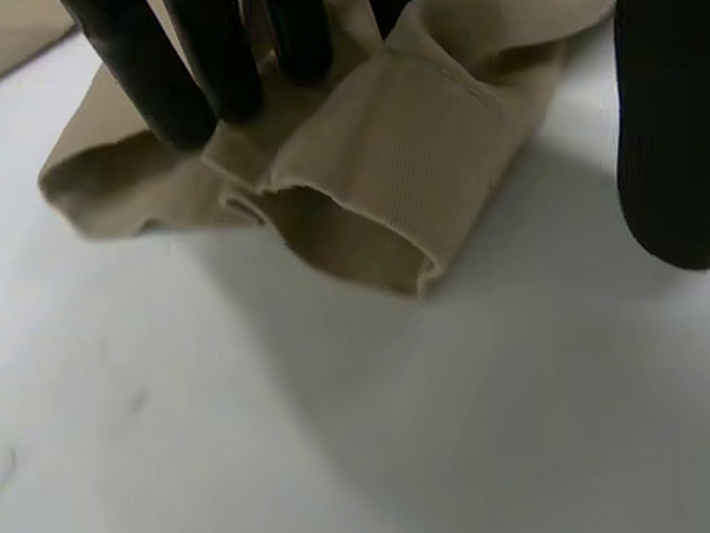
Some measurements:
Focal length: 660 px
Is the spot at pixel x=131, y=230 or the spot at pixel x=161, y=371 the nearer one?
The spot at pixel x=161, y=371 is closer to the camera.
Is the spot at pixel x=330, y=366 or the spot at pixel x=509, y=431 the nearer one?
The spot at pixel x=509, y=431 is closer to the camera.
Is the spot at pixel x=34, y=148 or the spot at pixel x=605, y=408 the nearer one?
The spot at pixel x=605, y=408 is closer to the camera.
From the camera, how far is the spot at pixel x=471, y=371?
The depth is 4.8in.
